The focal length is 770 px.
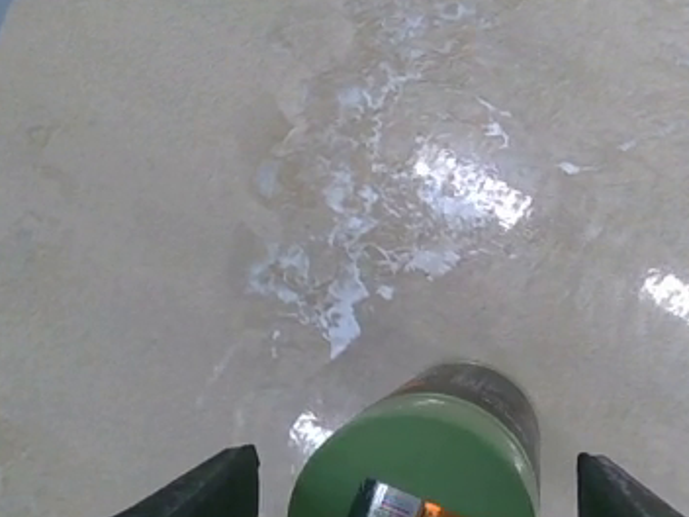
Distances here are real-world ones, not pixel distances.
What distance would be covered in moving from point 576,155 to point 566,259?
0.033 meters

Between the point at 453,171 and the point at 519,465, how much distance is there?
5.08 inches

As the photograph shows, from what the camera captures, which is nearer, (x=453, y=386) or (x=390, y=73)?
(x=453, y=386)

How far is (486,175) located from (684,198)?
63 millimetres

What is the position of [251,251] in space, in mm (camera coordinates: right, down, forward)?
(-30, -2, 266)

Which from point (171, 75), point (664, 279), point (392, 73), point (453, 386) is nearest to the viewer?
point (453, 386)

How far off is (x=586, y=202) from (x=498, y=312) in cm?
4.5

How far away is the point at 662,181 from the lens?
0.231 metres

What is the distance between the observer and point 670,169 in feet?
0.758

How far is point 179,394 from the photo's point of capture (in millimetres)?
270

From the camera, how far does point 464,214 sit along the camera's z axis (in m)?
0.247

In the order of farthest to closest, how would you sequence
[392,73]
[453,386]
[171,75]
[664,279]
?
1. [171,75]
2. [392,73]
3. [664,279]
4. [453,386]

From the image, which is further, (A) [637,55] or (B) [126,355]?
(B) [126,355]

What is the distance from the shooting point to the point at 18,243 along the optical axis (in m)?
0.289

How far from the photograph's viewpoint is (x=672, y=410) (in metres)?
0.226

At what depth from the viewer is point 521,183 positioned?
0.243m

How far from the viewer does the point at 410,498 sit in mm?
139

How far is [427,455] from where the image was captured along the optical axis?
138 millimetres

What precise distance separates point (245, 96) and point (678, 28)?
14.1 cm

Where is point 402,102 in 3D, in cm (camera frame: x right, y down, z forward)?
(2.0, -5.0, 25.5)

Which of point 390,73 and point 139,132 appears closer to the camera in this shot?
point 390,73

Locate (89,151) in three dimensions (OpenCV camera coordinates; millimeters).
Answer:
(-87, -36, 284)

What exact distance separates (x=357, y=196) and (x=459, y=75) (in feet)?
0.167
